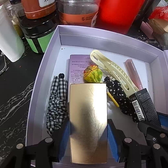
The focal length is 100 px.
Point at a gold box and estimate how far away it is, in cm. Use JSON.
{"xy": [88, 123], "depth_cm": 10.9}
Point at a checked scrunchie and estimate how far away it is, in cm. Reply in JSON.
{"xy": [56, 105], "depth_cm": 13.9}
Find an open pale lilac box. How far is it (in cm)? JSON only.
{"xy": [35, 98], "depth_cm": 11.8}
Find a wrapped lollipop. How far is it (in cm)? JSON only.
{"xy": [93, 74], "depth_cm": 14.0}
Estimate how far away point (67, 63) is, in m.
0.181
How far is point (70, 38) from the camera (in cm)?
17.0
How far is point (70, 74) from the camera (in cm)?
16.0
